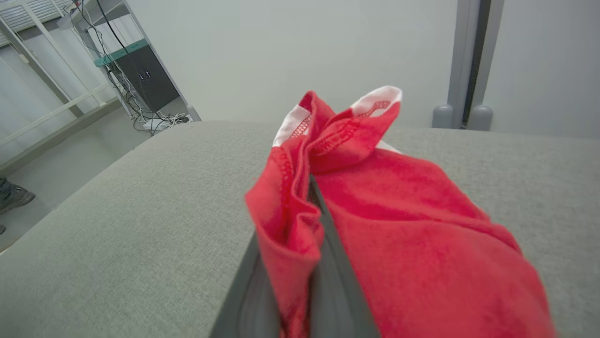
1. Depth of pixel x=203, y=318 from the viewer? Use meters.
Maybe 0.161 m.
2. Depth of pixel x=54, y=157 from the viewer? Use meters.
Maybe 2.003 m.
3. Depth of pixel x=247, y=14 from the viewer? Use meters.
Maybe 0.580 m.
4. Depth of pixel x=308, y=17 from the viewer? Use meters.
Maybe 0.509 m.
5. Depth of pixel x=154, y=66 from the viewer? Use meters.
Maybe 1.830 m.
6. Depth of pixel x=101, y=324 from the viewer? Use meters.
Maybe 0.181 m.
